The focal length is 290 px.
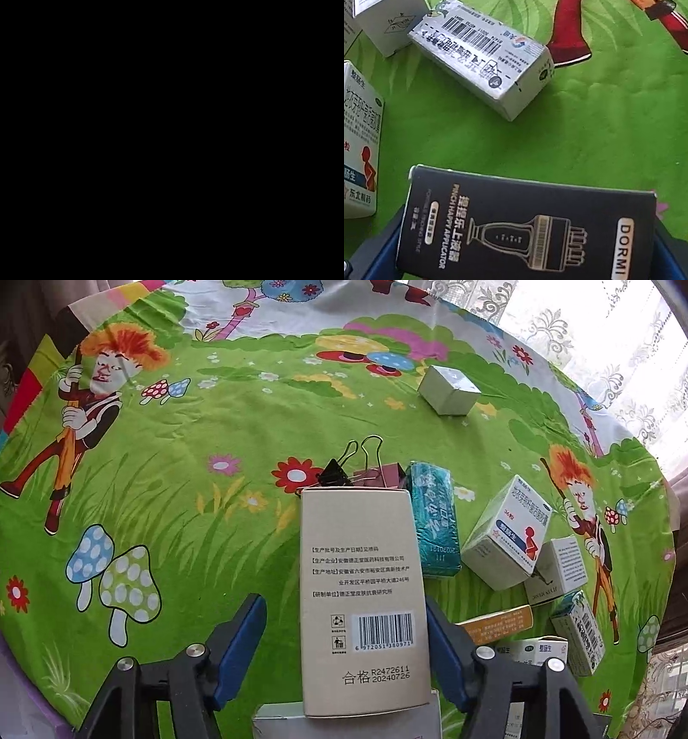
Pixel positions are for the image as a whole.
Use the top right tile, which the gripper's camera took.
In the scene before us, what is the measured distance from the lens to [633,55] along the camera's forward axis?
0.478ft

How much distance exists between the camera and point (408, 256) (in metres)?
0.089

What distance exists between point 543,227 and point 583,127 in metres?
0.062

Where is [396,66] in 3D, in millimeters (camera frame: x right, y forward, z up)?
(-74, 163, 44)

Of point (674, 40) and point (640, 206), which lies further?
point (674, 40)

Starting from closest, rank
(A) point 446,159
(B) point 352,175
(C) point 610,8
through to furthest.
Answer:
(B) point 352,175 → (A) point 446,159 → (C) point 610,8

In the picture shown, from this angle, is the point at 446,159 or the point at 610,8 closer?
the point at 446,159

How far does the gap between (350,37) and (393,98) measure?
0.225ft

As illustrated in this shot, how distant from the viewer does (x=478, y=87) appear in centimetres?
12.0

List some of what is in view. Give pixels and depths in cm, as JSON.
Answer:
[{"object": "black DORMI box", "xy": [527, 240], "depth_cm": 8.7}]

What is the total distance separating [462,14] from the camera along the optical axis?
0.138m

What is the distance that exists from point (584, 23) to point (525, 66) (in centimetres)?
6.5

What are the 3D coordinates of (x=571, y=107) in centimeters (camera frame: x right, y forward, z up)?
(2.7, 13.9, 1.6)

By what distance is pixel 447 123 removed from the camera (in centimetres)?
14.5

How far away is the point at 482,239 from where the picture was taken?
88mm

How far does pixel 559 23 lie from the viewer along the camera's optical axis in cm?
15.9

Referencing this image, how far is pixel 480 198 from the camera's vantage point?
0.093 metres
